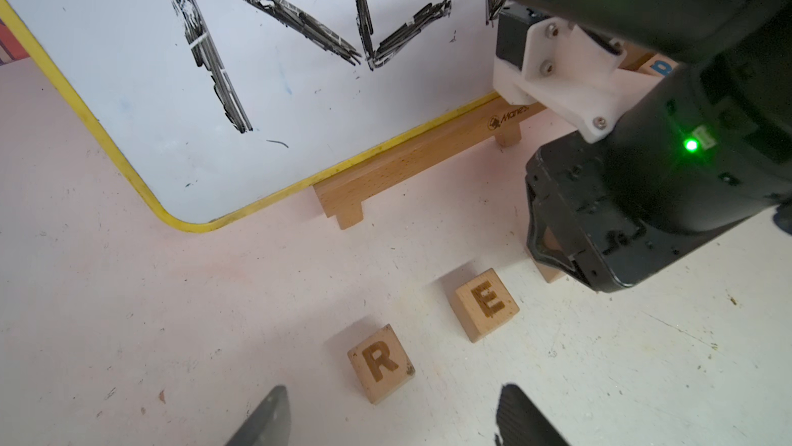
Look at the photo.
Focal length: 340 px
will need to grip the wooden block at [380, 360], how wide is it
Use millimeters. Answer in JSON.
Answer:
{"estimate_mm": 29}
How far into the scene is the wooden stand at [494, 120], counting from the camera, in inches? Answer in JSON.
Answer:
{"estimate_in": 9.5}
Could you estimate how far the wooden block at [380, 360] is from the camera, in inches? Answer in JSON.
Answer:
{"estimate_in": 7.6}
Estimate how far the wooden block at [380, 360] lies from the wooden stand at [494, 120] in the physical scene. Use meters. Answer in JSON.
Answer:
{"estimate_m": 0.168}
